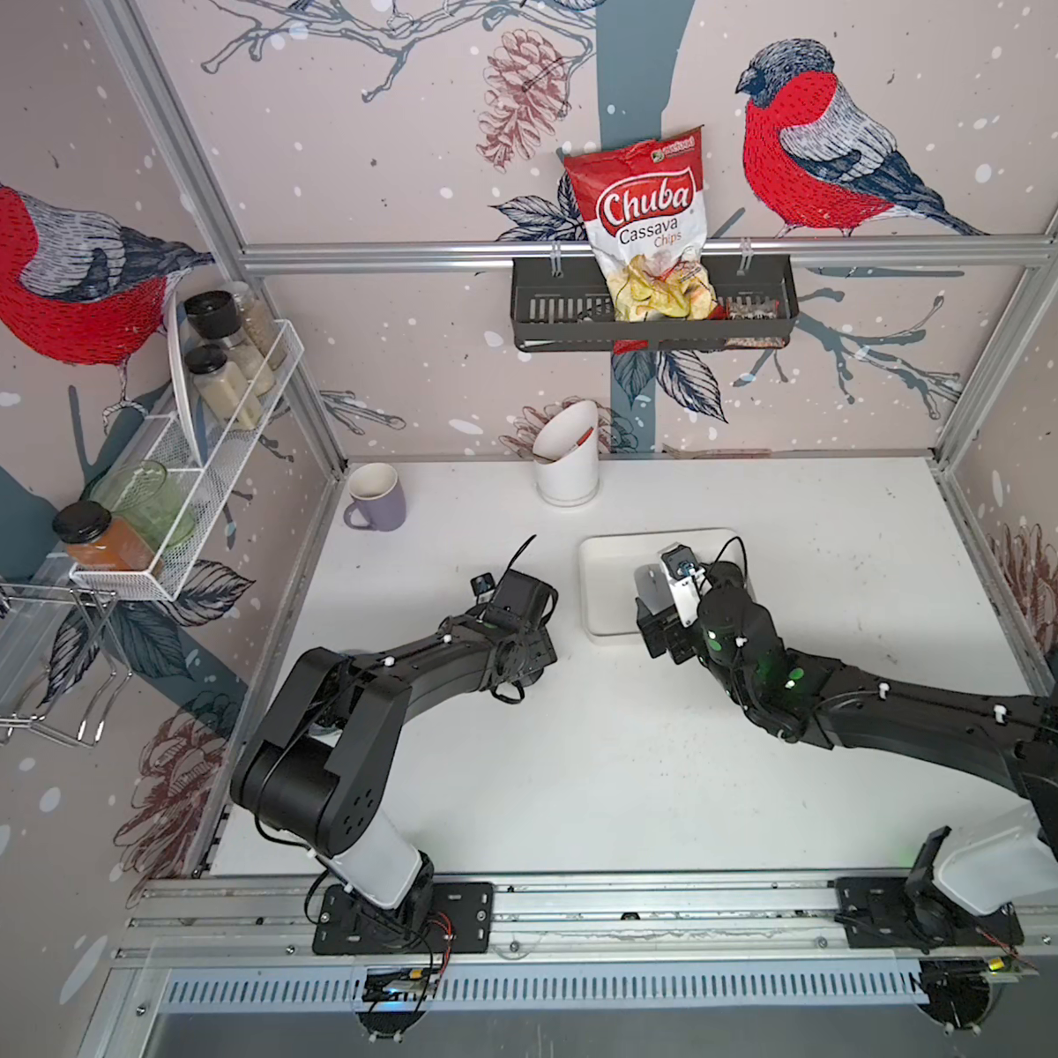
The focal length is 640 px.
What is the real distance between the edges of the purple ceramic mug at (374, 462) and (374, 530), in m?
0.115
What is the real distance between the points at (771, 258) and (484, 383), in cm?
53.3
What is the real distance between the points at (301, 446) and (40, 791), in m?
0.657
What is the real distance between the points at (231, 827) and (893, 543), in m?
1.075
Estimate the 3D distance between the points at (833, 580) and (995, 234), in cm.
57.9
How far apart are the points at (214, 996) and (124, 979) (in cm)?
11.2
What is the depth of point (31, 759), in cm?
63.3
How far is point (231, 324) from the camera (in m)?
0.810
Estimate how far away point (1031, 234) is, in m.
0.944
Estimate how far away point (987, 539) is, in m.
1.150
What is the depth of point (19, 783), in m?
0.623
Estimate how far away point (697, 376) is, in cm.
116.9
